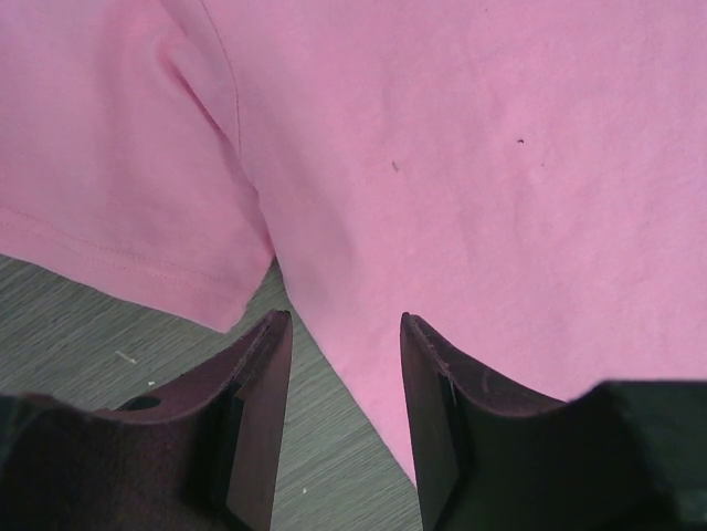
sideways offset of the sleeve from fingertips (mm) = 97 left
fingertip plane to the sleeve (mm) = 66
